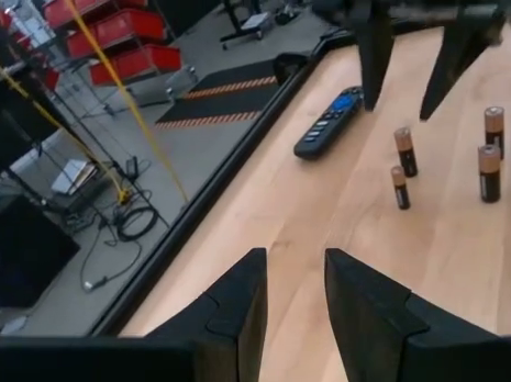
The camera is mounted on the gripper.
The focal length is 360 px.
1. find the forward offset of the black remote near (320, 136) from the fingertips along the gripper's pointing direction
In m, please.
0.319 m more.
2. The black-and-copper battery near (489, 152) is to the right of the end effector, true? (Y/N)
Y
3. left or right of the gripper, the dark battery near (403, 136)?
The dark battery near (403, 136)? right.
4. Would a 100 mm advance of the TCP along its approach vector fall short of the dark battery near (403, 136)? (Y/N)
Y
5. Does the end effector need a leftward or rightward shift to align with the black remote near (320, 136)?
That's right.
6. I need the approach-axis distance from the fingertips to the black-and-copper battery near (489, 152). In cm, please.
15.4 cm from the fingertips.
